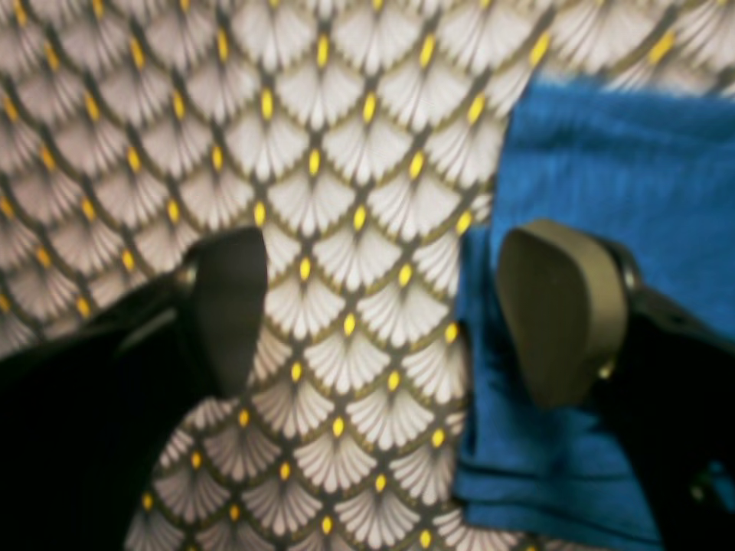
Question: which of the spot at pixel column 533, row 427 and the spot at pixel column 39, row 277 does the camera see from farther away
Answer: The spot at pixel column 39, row 277

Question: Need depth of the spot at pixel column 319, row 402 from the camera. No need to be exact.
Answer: About 16 centimetres

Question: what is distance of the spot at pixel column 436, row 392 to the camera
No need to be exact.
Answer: About 15 centimetres

